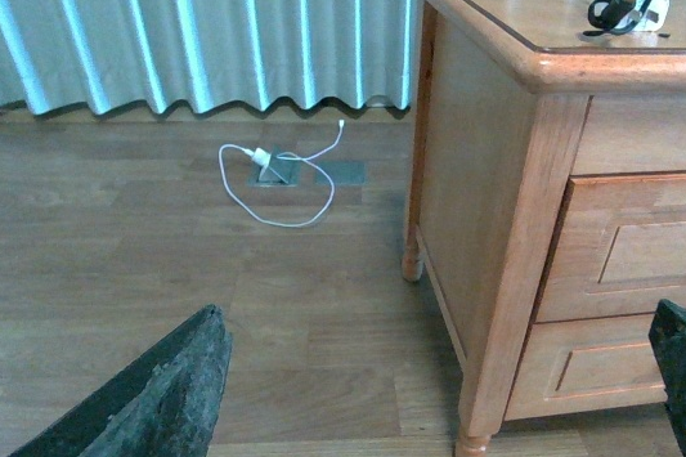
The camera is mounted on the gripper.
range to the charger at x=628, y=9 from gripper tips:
32.8 cm
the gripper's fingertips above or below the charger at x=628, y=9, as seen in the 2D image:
below
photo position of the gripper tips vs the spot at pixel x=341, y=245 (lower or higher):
lower
